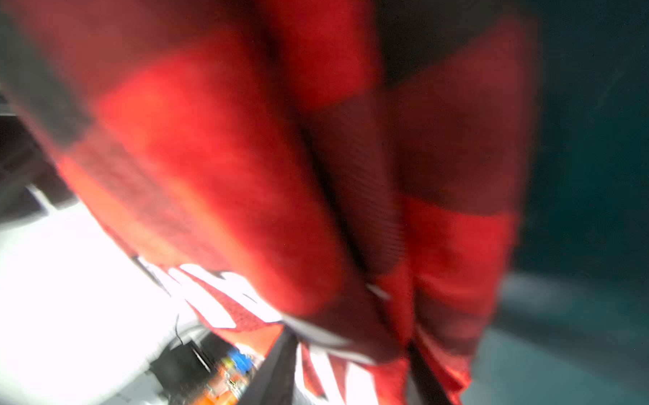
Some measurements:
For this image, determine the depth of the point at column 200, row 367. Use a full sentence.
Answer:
Looking through the camera, the point at column 200, row 367 is about 42.3 centimetres away.
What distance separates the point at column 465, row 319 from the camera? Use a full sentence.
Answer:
The camera is separated from the point at column 465, row 319 by 7.1 centimetres.
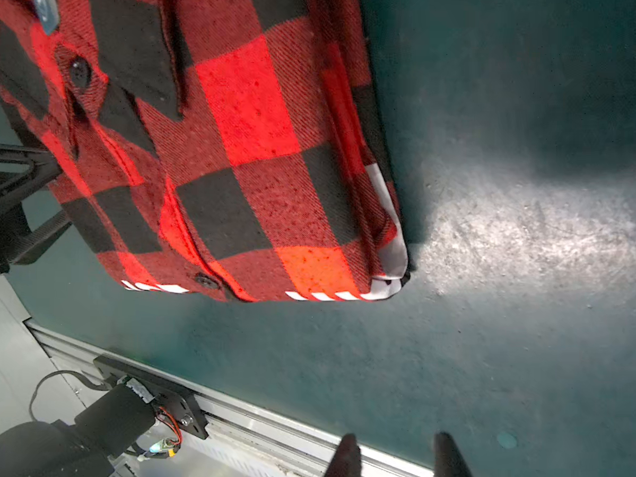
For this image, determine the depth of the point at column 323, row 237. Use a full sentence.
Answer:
Looking through the camera, the point at column 323, row 237 is about 15.0 centimetres away.
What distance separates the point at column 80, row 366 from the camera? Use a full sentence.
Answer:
The camera is separated from the point at column 80, row 366 by 61.9 centimetres.
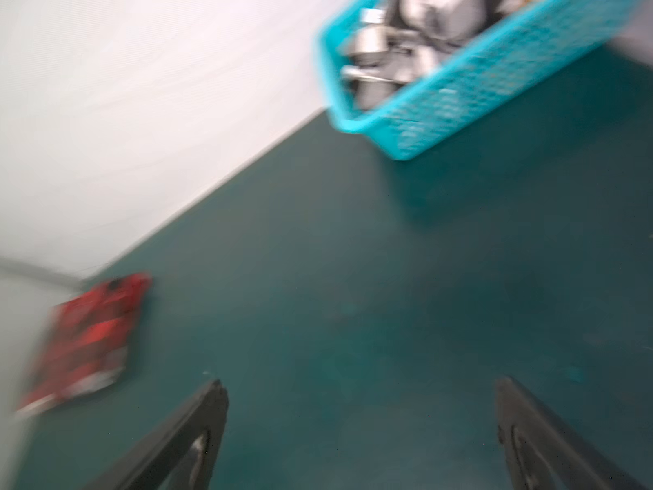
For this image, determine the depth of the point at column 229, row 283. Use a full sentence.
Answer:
Looking through the camera, the point at column 229, row 283 is about 43.7 centimetres away.
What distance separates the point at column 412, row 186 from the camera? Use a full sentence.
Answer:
The camera is separated from the point at column 412, row 186 by 32.4 centimetres.
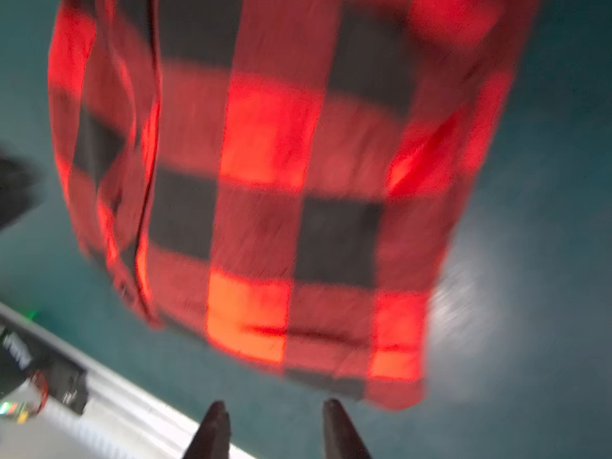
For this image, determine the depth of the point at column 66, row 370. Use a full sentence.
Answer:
Looking through the camera, the point at column 66, row 370 is about 33.1 centimetres away.
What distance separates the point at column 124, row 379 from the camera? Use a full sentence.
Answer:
The camera is separated from the point at column 124, row 379 by 31.7 centimetres.
